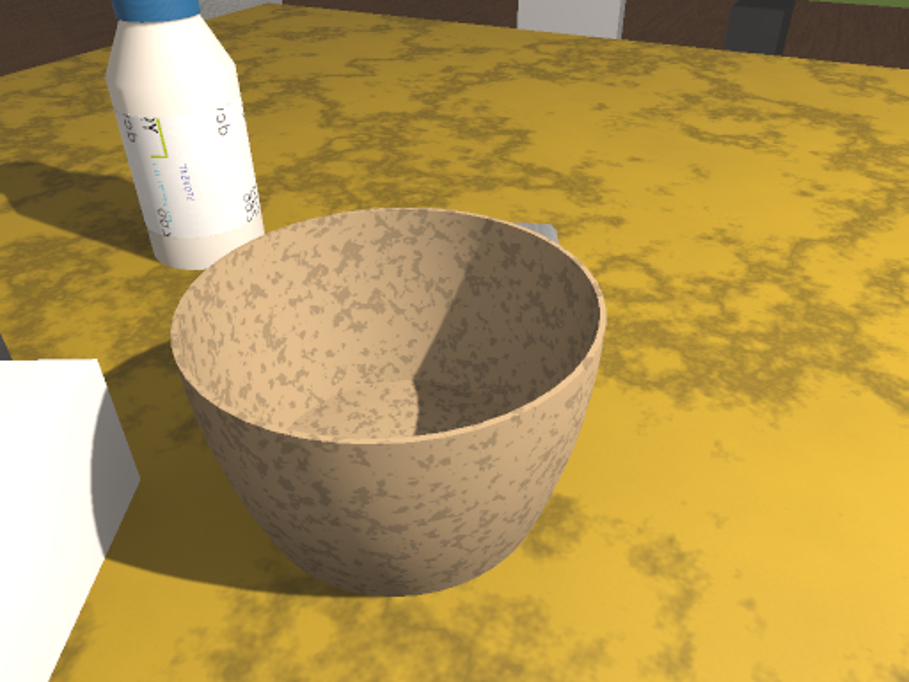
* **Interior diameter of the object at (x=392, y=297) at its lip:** 9.7 cm
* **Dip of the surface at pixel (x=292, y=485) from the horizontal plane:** 85°
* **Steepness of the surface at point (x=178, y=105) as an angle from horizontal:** 90°
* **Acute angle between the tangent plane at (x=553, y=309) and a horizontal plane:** 84°
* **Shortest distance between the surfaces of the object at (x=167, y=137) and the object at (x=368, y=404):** 9.8 cm
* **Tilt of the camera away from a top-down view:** 55°
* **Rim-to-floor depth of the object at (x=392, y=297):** 5.6 cm
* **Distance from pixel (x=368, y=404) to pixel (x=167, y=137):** 13.3 cm
